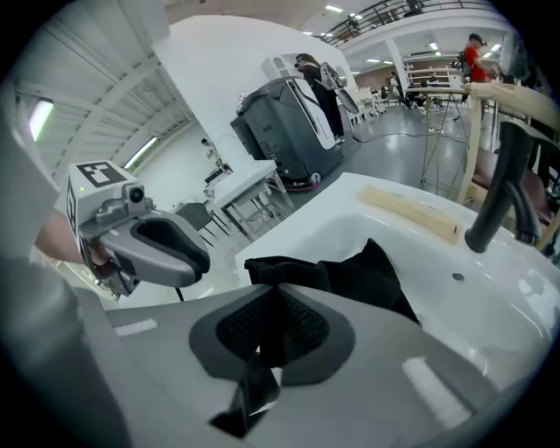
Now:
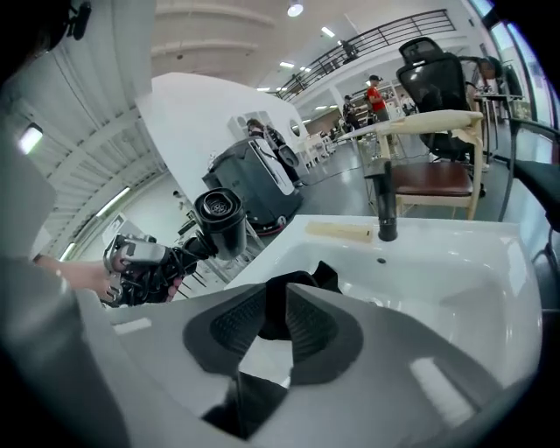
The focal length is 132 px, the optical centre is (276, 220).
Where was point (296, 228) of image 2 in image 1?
[343, 191]
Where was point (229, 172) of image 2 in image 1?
[261, 115]
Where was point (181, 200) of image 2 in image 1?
[210, 148]
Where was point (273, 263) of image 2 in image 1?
[306, 234]
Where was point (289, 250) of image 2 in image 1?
[330, 221]
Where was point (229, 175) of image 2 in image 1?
[260, 118]
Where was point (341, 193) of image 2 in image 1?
[390, 160]
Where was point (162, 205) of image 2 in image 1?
[190, 153]
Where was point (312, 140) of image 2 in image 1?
[361, 93]
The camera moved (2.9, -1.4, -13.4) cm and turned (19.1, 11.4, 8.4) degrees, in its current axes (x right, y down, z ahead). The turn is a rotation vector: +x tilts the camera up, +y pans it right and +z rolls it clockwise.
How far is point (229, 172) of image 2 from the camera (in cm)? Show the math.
In image 1: (261, 115)
Lens distortion: too large to triangulate
Depth by eye ~ 134.1 cm
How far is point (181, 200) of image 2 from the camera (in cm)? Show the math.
In image 1: (210, 148)
Lens distortion: too large to triangulate
Depth by eye ~ 360.6 cm
